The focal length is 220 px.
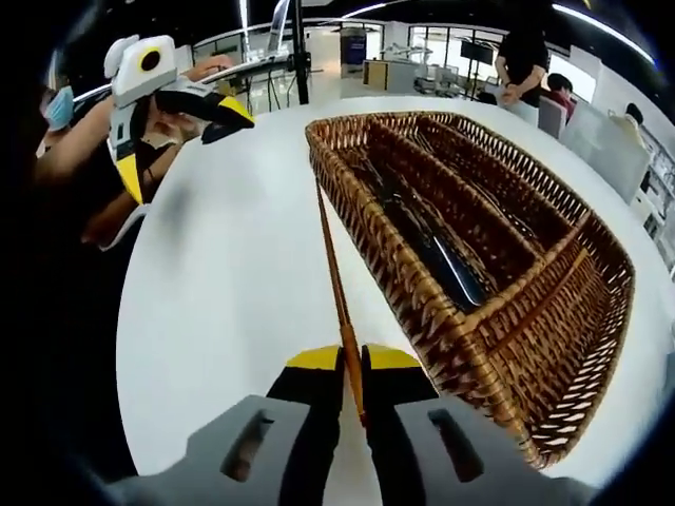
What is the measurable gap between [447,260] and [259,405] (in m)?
0.15

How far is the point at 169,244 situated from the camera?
181 mm

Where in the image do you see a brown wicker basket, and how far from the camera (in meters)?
(422, 304), 0.098 meters

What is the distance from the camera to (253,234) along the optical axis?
18.6 cm

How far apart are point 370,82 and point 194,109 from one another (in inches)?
205.96

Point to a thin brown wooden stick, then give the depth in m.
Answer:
(332,269), 0.159 m

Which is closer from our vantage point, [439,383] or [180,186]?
[439,383]

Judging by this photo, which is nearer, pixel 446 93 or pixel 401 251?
pixel 401 251

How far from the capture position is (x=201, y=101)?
15.6 cm

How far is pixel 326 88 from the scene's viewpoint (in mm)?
3714

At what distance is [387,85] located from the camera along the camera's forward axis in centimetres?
377.2

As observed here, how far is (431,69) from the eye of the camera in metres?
3.56

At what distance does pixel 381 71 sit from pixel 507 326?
5.13 m

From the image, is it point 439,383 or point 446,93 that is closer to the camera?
point 439,383

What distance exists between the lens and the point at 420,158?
0.19 meters

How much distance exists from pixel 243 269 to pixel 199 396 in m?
0.10

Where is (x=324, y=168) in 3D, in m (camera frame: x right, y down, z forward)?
(-0.023, -0.070, 0.194)

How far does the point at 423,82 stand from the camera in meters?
3.75

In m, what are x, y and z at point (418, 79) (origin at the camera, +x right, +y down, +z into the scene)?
(1.508, -3.663, 3.756)
